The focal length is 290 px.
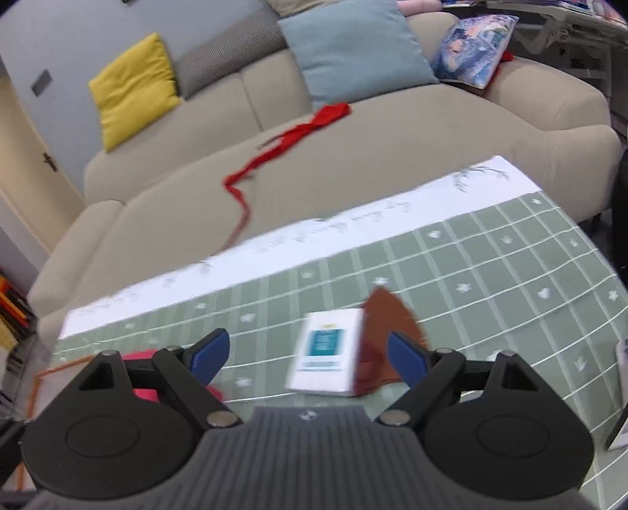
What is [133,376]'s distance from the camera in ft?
0.25

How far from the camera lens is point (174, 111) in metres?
1.01

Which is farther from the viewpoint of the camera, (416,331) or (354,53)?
(354,53)

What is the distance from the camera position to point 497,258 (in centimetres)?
32.4

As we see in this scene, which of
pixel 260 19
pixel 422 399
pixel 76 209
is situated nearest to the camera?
pixel 422 399

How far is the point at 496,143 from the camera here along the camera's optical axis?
49.6 centimetres

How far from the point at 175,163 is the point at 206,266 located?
2.574 ft

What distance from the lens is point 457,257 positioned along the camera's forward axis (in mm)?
350

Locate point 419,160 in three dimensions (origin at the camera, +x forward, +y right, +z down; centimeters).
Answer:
(53.2, 22.0, -20.7)

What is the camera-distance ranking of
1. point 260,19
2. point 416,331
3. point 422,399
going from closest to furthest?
point 422,399, point 416,331, point 260,19

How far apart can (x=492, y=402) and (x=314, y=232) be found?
1.450 feet

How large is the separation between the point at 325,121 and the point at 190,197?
443mm

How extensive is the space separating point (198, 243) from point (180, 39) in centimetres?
105.0

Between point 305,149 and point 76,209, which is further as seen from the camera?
point 76,209

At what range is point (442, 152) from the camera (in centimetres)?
52.5

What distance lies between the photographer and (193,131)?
1.03 metres

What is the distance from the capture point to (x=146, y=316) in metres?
0.50

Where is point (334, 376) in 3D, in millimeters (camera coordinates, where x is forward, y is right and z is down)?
(281, 25, 113)

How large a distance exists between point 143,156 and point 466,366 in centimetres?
135.9

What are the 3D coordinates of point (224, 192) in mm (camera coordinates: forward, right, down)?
(734, -222, -188)

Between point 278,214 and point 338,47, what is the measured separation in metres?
0.67

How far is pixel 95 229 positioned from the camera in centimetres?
100.1

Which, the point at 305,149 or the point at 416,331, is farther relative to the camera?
the point at 305,149
